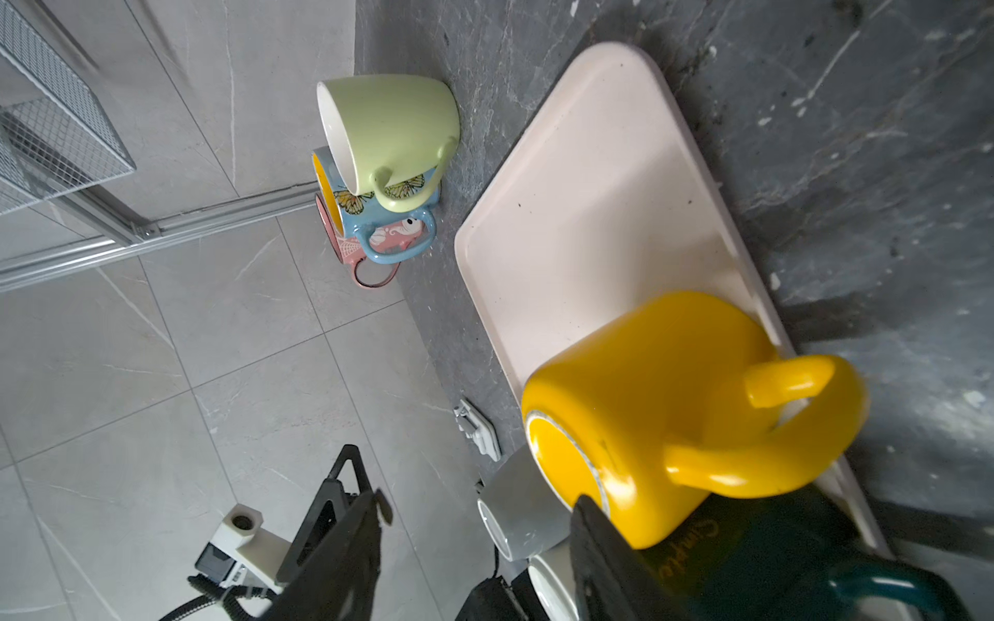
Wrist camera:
> which object is closer to the fingertips, the teal mug at (360,212) or the yellow mug at (650,410)? just the name please.
yellow mug
> quick one: does the yellow mug at (650,410) move right or left to get to the blue handle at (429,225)?
left
> With the camera as the reference point, is the yellow mug at (650,410) farther or closer than the blue handle?
closer
